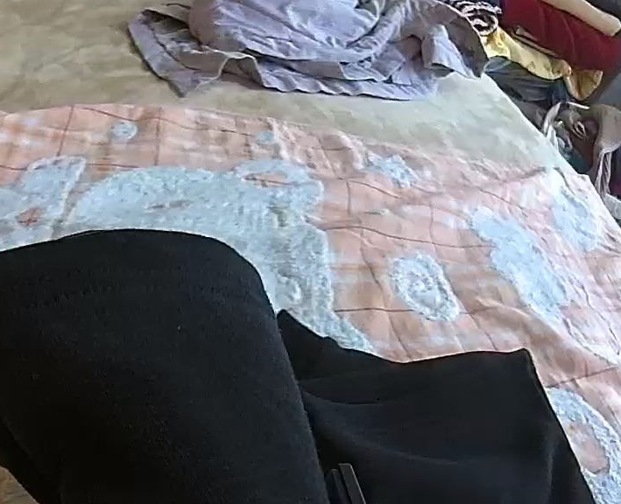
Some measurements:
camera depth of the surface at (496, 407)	0.292 m.
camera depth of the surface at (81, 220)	0.336 m.
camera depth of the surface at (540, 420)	0.301 m.
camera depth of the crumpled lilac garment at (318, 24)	0.655 m.
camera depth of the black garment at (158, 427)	0.087 m.
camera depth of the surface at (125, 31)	0.624 m.
